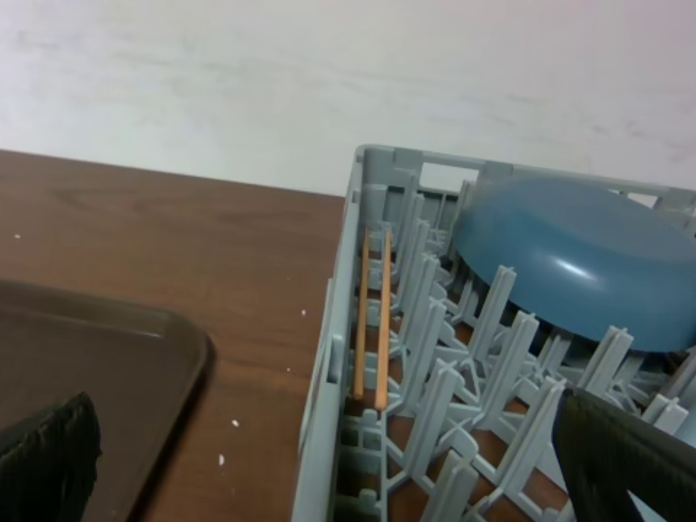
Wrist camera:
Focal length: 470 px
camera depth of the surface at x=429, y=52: 0.523 m
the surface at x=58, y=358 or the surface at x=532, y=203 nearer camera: The surface at x=58, y=358
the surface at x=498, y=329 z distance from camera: 0.367 m
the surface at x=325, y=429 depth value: 0.174 m
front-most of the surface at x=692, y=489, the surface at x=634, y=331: The surface at x=692, y=489
